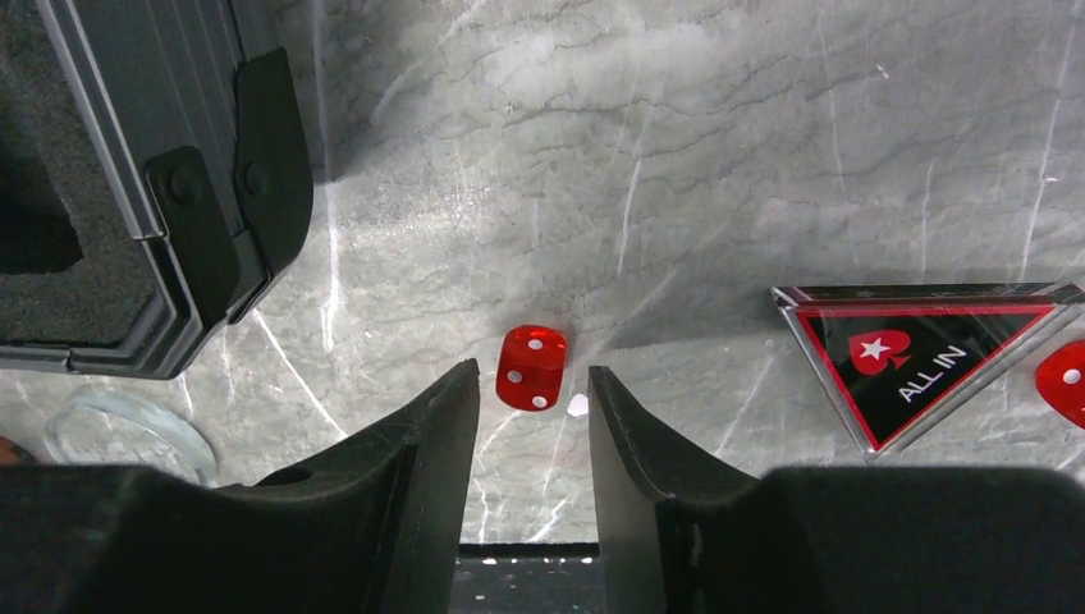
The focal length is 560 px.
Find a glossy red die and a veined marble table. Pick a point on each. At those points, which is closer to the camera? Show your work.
Glossy red die: pixel (531, 367), depth: about 14.8 cm
Veined marble table: pixel (717, 141), depth: about 12.5 cm
Compare the depths: 12.5 < 14.8
Answer: veined marble table
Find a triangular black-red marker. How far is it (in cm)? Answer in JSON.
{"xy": [909, 358], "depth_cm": 14.3}
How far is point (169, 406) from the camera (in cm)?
19.7
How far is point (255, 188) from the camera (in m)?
0.098
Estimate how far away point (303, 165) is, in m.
0.113
